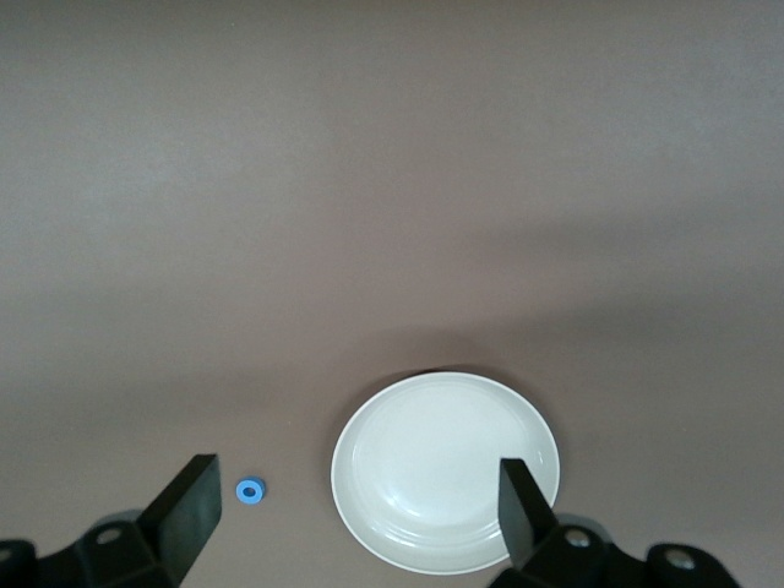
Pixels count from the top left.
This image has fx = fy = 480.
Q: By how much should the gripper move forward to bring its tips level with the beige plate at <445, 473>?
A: 9.9 inches
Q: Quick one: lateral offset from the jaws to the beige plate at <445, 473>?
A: right 2.3 inches
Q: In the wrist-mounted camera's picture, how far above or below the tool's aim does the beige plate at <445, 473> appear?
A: down 5.2 inches
